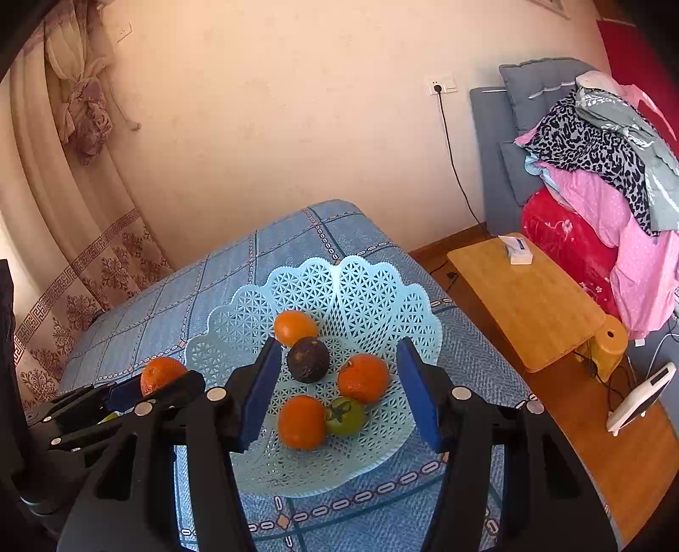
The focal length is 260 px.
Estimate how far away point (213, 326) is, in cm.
23.6
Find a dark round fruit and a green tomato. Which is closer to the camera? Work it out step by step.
Dark round fruit: at (308, 359), depth: about 19.7 cm
Green tomato: at (345, 416), depth: about 14.7 cm
Depths: 14.7 < 19.7
Answer: green tomato
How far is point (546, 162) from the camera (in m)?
0.776
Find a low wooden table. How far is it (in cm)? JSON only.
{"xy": [526, 293], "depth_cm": 68.9}
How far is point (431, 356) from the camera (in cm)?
14.8
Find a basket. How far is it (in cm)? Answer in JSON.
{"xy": [382, 297], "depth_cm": 22.7}
